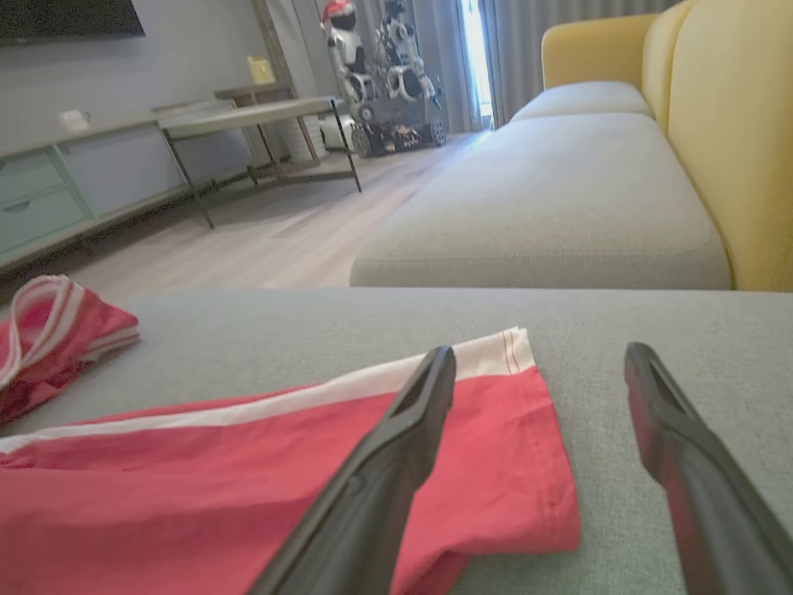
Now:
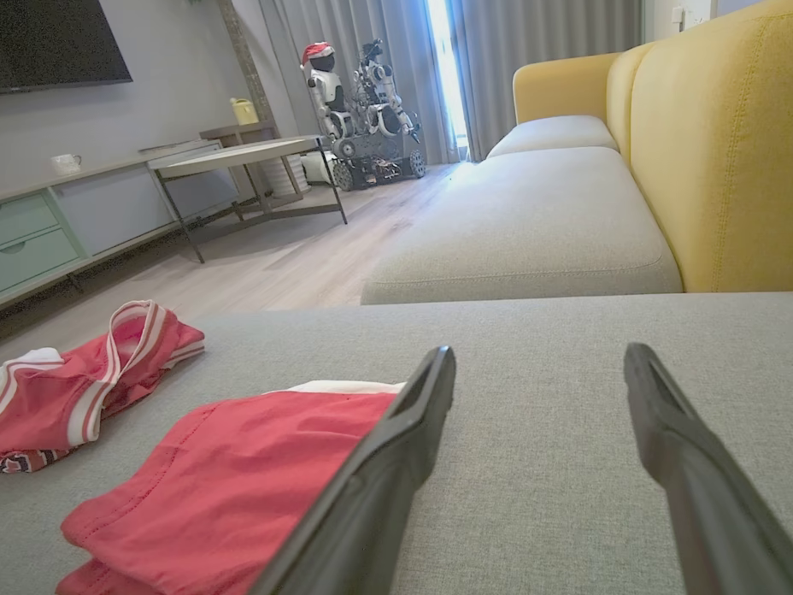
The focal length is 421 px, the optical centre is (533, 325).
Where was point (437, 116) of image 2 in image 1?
[461, 81]
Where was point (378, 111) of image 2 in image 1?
[399, 74]
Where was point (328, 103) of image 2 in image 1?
[348, 64]
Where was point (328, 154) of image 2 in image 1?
[345, 118]
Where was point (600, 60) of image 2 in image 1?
[637, 20]
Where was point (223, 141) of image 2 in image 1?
[237, 101]
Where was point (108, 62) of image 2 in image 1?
[119, 15]
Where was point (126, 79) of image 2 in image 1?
[138, 33]
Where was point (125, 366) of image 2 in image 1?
[24, 359]
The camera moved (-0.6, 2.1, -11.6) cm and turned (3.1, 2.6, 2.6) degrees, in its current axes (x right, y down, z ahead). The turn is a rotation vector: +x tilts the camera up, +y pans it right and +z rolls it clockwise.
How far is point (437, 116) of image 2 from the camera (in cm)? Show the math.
Match in image 1: (461, 81)
Lens distortion: small
Without the rotation = (461, 81) rotated by (-3.1, -2.6, -2.6) degrees = (433, 112)
Parallax in x = 433 − 437 = -4 px, too small to triangulate
Estimated depth ≈ 358.3 cm
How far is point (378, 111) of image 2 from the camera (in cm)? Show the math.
Match in image 1: (399, 74)
Lens distortion: small
Without the rotation = (399, 74) rotated by (-3.1, -2.6, -2.6) degrees = (371, 107)
Parallax in x = 371 − 378 = -7 px, too small to triangulate
Estimated depth ≈ 320.9 cm
